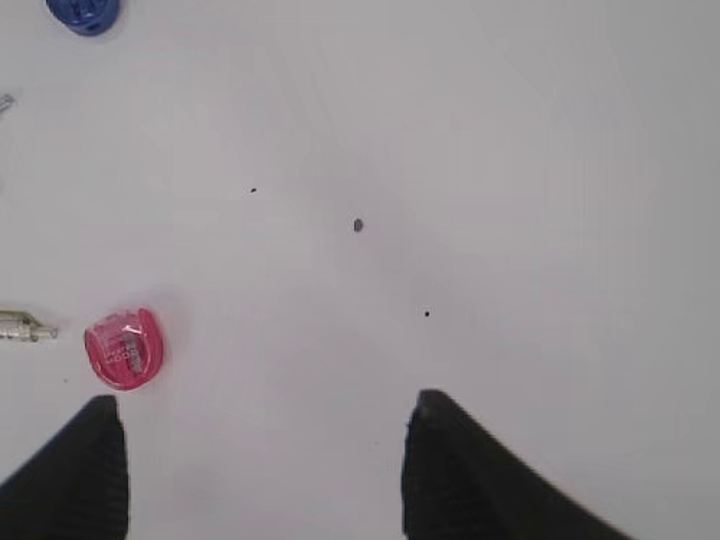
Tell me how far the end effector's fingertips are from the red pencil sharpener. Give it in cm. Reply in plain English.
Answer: The gap from the gripper tips to the red pencil sharpener is around 26.1 cm.
